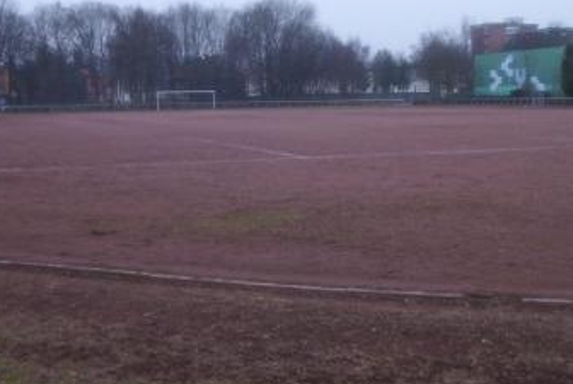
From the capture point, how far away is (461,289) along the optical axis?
849 centimetres

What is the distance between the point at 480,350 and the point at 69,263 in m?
5.54

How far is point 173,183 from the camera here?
18882mm

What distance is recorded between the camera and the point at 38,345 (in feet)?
21.3

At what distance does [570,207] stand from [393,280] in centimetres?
656

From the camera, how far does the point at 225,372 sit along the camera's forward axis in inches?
231

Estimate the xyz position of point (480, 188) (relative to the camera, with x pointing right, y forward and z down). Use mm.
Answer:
(4146, 16850, -77)

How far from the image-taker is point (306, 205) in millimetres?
14739

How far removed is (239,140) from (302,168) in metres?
14.0

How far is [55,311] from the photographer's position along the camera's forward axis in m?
7.53

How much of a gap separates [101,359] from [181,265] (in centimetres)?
366

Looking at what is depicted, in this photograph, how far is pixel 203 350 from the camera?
6.37 m

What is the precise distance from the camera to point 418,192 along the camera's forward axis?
1637cm

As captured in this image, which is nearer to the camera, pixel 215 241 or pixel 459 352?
pixel 459 352

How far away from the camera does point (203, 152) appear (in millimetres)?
28698

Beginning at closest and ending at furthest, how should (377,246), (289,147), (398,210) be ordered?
(377,246), (398,210), (289,147)

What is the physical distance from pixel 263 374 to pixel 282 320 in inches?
54.6

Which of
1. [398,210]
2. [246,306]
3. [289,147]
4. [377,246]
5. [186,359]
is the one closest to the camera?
[186,359]

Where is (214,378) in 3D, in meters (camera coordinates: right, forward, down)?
(-0.53, 5.78, 1.36)

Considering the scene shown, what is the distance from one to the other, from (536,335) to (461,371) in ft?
3.93

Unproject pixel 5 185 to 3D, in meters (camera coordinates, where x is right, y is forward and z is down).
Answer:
(-6.76, 18.72, -0.16)

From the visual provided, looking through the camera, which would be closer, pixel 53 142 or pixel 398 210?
pixel 398 210

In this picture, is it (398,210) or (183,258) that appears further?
(398,210)
